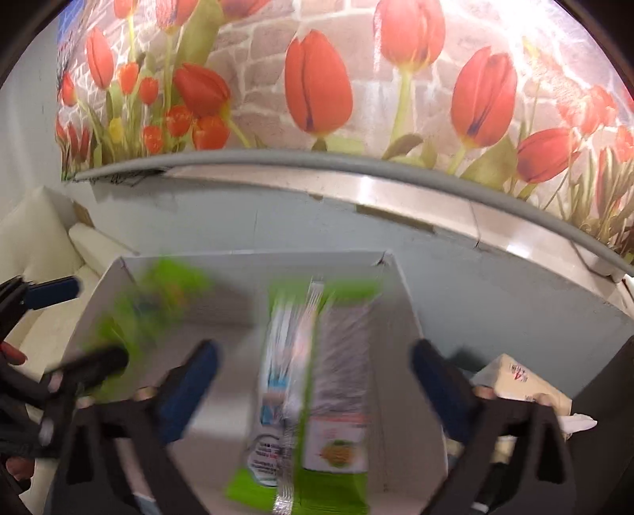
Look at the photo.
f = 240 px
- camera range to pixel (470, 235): 22 centimetres
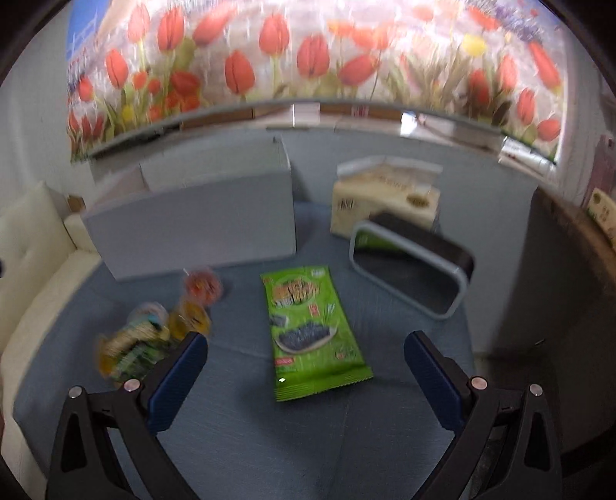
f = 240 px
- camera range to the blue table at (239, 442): 14 centimetres
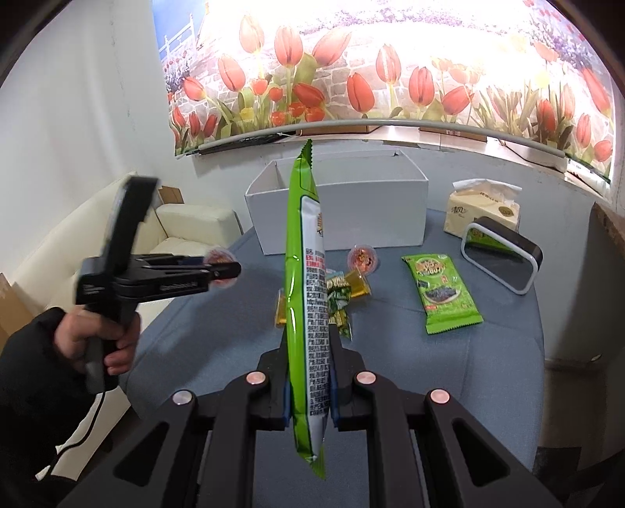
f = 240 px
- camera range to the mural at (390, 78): 38 centimetres
